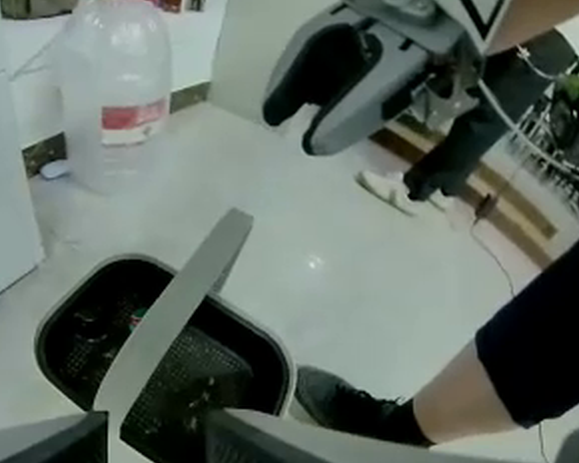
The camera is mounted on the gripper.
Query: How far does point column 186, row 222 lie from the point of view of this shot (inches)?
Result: 28.7 inches.
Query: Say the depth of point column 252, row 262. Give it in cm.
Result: 72.6 centimetres.
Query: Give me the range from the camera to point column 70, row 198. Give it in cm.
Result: 62.2 centimetres.
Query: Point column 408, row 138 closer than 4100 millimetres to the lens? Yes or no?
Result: Yes.
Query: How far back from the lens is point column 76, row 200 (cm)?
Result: 62.6 centimetres.
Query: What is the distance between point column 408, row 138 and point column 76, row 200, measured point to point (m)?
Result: 1.737 metres.
